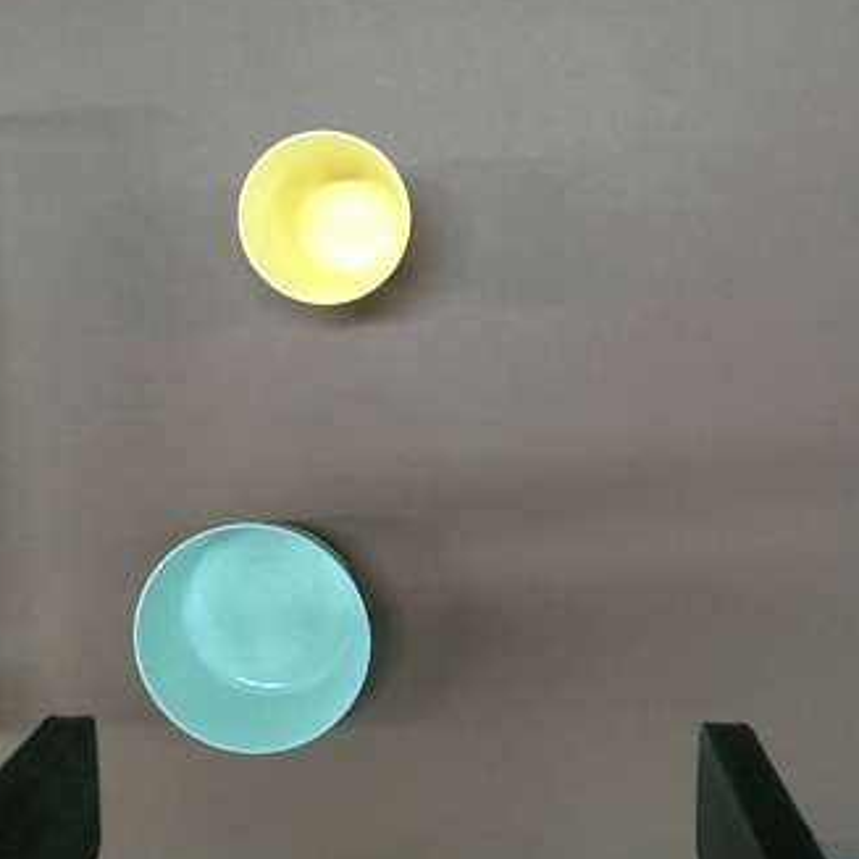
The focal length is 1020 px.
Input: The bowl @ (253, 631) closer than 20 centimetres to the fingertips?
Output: Nope.
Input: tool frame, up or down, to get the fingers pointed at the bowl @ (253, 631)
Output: Down.
